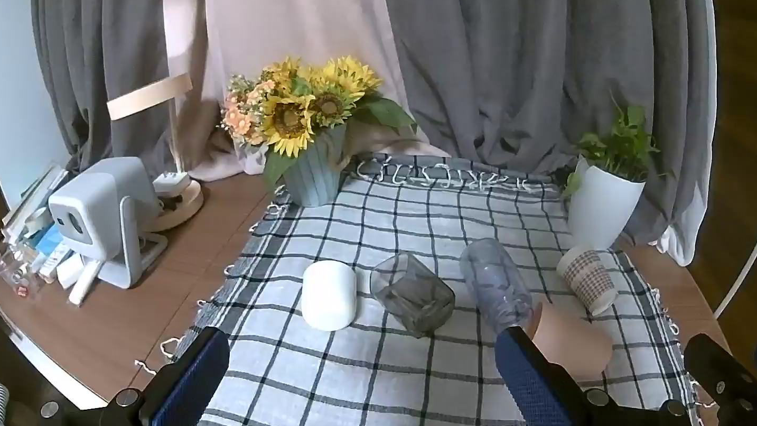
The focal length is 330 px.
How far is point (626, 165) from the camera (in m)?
0.42
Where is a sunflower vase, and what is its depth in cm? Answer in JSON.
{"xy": [312, 179], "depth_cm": 57.8}
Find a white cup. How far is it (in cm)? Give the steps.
Position in the image: (327, 293)
Endpoints: (328, 260), (328, 331)
Size in pixels = 331 - 260 = 71 px
True size: about 8.5 cm
Depth = focal length * true size / size in pixels = 330 * 8.5 / 71 = 39.5 cm
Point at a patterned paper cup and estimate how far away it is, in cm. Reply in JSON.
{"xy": [587, 280], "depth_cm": 37.0}
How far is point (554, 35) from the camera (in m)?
0.41
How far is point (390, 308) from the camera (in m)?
0.40
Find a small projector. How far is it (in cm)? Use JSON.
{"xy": [100, 215], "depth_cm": 35.9}
